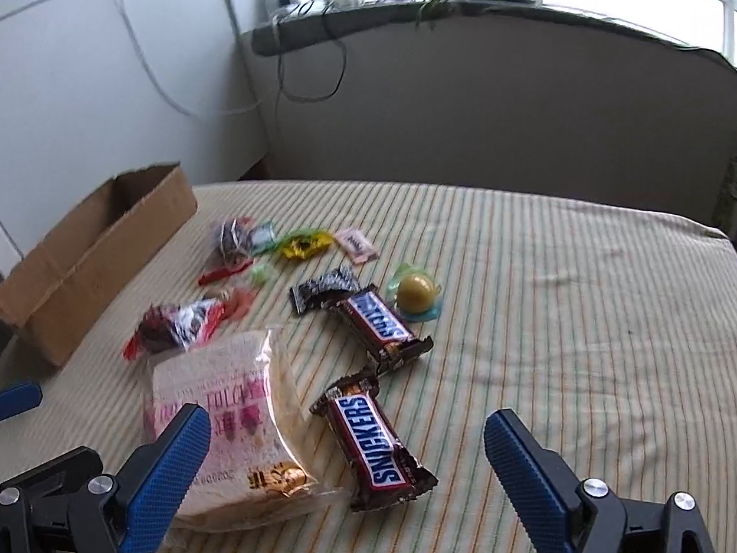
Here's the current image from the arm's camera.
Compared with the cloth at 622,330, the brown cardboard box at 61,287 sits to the left in the photo.
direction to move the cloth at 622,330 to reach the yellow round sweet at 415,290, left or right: left
